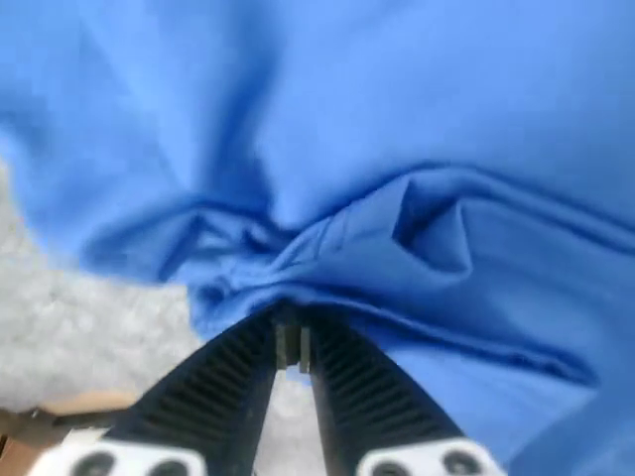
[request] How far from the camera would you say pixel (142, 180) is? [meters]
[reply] 0.104 meters
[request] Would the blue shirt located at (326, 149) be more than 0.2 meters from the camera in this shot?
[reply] nope
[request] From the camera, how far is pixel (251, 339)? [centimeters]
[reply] 10.9 centimeters
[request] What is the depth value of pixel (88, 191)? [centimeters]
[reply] 10.4 centimeters
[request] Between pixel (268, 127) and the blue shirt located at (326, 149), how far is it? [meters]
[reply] 0.014 meters
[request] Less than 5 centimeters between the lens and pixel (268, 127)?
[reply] nope
